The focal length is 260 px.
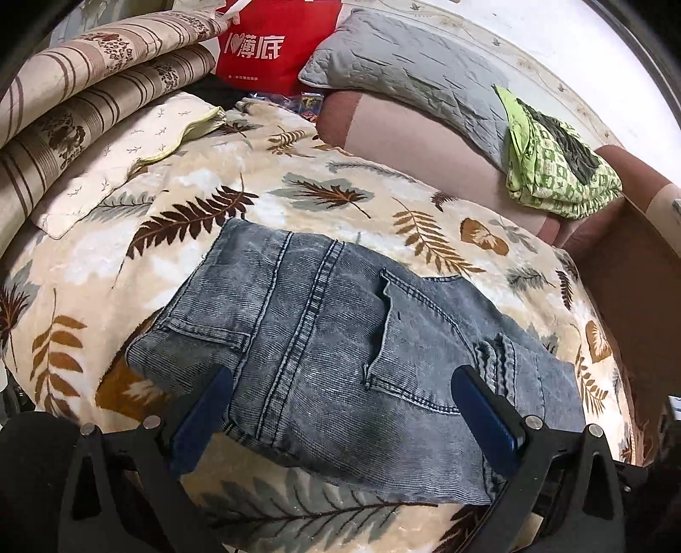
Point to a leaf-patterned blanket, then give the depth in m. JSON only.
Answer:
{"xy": [263, 179], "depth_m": 0.344}

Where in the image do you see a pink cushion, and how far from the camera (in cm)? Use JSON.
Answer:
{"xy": [426, 144], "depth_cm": 54.2}

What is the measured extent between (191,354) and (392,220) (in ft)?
1.06

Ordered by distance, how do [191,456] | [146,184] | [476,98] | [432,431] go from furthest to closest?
[476,98], [146,184], [432,431], [191,456]

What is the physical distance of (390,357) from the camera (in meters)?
0.17

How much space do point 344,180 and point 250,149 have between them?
0.17 metres

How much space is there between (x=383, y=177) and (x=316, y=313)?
0.41m

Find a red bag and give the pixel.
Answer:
(272, 43)

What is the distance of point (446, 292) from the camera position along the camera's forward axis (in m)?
0.27

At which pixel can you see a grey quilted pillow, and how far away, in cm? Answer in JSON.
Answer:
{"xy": [404, 72], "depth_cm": 43.5}

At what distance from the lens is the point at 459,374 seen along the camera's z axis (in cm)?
9.6

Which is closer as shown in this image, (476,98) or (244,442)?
(244,442)

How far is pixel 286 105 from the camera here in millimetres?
545

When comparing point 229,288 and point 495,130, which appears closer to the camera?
point 229,288

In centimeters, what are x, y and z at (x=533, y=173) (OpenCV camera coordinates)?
(47.5, -29.0, 45.6)

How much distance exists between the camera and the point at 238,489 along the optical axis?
11.5 centimetres

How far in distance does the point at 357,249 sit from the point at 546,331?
12.72 inches

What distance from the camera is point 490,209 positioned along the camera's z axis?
0.59 meters

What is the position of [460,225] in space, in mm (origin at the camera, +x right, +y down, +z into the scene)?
(226, -125, 440)

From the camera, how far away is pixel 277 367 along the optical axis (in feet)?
0.47

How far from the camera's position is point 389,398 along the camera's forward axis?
0.15 metres

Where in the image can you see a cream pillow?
(119, 162)
